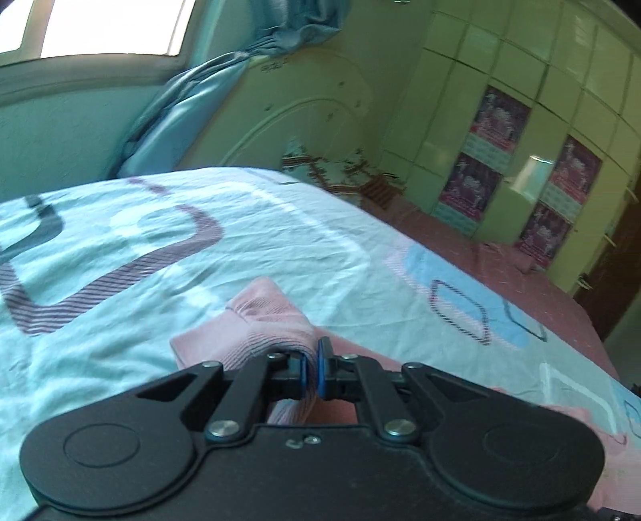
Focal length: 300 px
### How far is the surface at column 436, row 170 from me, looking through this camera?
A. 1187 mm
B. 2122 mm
B.

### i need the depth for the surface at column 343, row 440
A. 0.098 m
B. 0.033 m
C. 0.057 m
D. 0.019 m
C.

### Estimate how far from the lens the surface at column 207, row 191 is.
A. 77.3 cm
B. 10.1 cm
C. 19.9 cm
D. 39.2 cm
D.

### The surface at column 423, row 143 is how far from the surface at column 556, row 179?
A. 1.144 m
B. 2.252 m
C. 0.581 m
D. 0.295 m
A.

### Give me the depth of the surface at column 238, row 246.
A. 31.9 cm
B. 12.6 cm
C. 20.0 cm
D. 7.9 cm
A.

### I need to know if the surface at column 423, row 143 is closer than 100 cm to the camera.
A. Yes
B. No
B.

